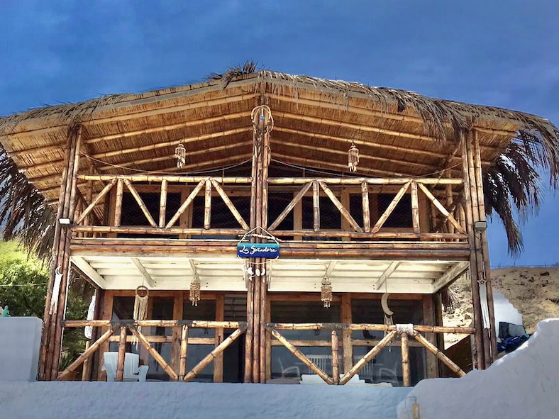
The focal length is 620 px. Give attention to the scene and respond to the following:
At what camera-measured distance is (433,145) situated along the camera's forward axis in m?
9.43

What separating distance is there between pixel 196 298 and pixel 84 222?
202 centimetres

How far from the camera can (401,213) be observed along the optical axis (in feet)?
35.6

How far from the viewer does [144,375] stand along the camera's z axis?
24.0ft

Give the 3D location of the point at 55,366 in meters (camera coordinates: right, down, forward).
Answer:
(-2.68, 1.87, 7.20)

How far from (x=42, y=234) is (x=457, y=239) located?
712cm

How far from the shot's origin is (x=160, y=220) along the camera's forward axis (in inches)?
330

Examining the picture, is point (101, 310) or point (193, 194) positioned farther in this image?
point (101, 310)

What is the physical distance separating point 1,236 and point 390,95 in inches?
457

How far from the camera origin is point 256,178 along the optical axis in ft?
27.6

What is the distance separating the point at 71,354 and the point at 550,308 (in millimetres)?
22288

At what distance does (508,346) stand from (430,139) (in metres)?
3.15

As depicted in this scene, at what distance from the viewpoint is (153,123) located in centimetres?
888

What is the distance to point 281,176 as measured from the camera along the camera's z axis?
10.8 metres

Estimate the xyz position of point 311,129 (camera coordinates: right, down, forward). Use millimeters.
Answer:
(469, -1185, 9448)

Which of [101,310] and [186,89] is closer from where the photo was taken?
[186,89]

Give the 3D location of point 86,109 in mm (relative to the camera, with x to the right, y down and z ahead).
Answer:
(-2534, -1317, 8136)

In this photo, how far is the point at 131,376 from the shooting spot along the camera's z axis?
7.46 meters

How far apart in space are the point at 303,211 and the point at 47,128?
14.5 ft

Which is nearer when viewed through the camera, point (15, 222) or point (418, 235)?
point (418, 235)

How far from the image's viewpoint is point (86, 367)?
8.49 metres
